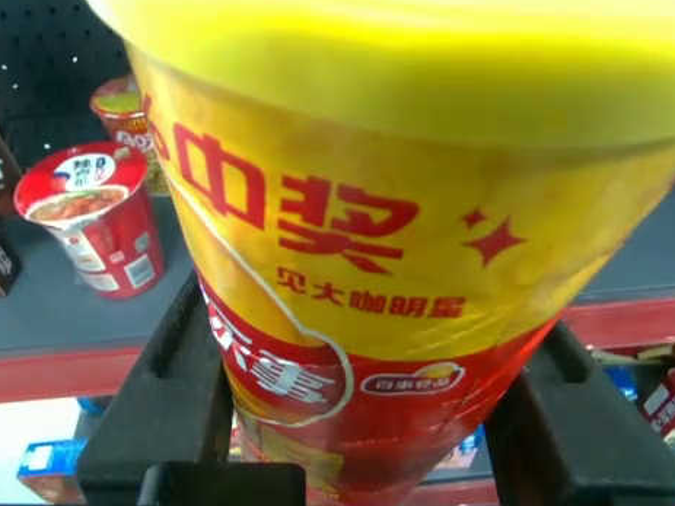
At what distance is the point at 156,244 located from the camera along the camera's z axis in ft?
1.299

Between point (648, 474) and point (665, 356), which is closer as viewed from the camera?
point (648, 474)

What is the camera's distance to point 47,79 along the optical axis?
1.631 ft

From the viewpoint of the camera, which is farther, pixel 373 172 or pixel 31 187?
pixel 31 187

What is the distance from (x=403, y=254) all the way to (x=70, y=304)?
421mm

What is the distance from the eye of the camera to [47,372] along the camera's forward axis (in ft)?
1.200

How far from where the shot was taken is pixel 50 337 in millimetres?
376

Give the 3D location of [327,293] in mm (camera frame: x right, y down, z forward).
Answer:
(-1, 5, 55)

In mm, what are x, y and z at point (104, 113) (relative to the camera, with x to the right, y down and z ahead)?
(-204, -122, 418)

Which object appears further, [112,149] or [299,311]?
[112,149]

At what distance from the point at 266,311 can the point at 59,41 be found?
537 mm

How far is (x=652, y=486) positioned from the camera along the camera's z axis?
6.8 cm

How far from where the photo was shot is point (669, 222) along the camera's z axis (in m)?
0.466

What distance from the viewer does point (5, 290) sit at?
1.326ft

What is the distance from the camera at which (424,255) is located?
0.162ft

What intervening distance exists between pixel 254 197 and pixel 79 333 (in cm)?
39.1
